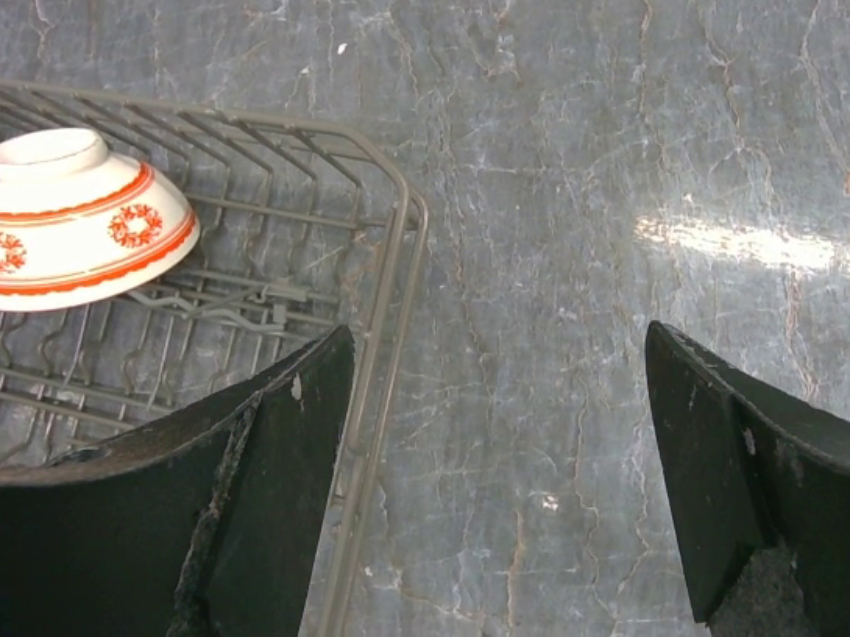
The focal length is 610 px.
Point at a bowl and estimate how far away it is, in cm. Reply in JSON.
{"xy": [77, 224], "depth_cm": 28.5}
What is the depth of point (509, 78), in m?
0.37
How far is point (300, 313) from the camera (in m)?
0.36
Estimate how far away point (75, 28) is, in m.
0.42
